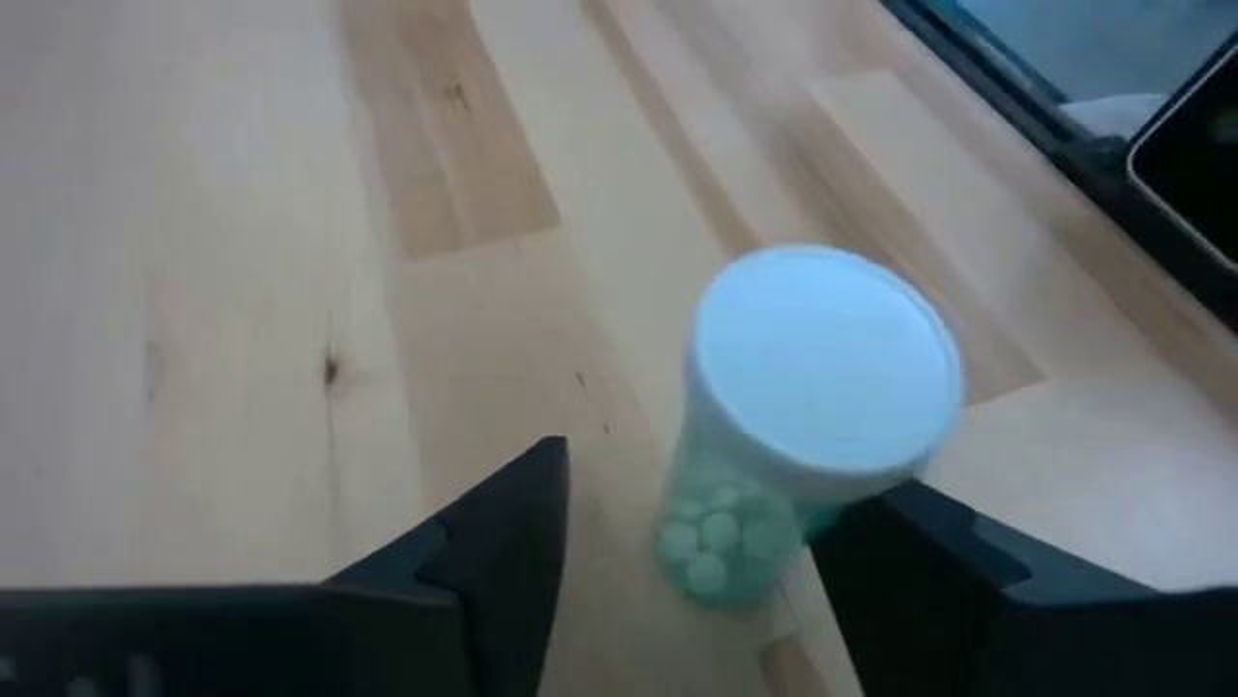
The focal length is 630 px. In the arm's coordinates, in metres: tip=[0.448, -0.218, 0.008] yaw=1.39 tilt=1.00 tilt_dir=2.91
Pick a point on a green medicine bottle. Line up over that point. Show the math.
Green medicine bottle: at (784, 455)
Going straight down, the gripper lands at: (677, 482)
Offset right in the picture ≈ 0.000 m
Offset up in the picture ≈ -0.025 m (measured in the arm's xy plane; from this camera angle, the point appears above the landing spot)
Picture right, in the arm's axes = (cos(yaw), sin(yaw)) = (cos(1.39), sin(1.39)) = (0.180, 0.984)
Picture up, in the arm's axes = (-sin(yaw), cos(yaw)) = (-0.984, 0.180)
Move = offset right × picture right + offset up × picture up = 0.000 × (0.180, 0.984) + (-0.025) × (-0.984, 0.180) = (0.025, -0.004) m
Goal = tip + move = (0.448, -0.218) + (0.025, -0.004) = (0.473, -0.222) m
Length of the move = √(0.025² + (-0.004)²) = 0.025 m
Lined up before the move (within 0.02 m)? 0.025 ≥ 0.02, so no
